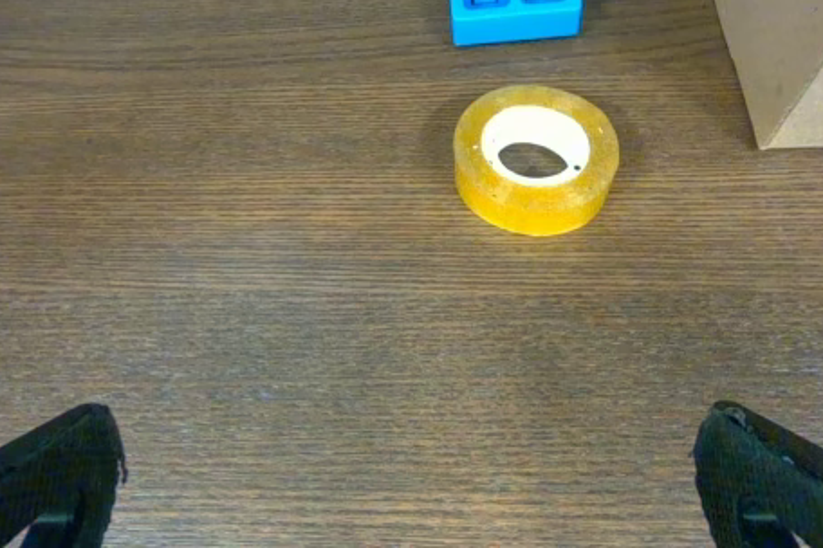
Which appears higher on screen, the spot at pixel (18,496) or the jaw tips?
The jaw tips.

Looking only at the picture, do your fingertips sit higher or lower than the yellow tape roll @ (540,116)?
Lower.

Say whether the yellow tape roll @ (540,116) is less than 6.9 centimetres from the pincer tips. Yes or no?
No.

